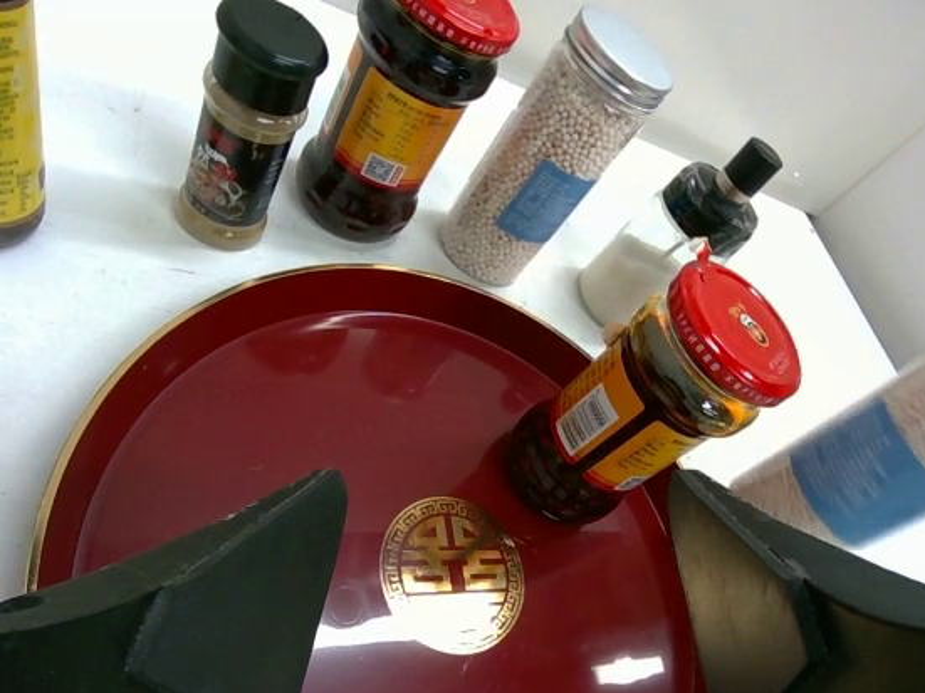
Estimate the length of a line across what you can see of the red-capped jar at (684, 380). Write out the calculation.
Real span ≈ 13.8 cm
Edge pixels: (543, 512), (768, 303)
Span in pixels = √((768 − 543)² + (512 − 303)²) = 307 px
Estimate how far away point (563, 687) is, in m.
0.286
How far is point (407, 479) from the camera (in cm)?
29.7
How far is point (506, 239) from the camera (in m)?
0.373
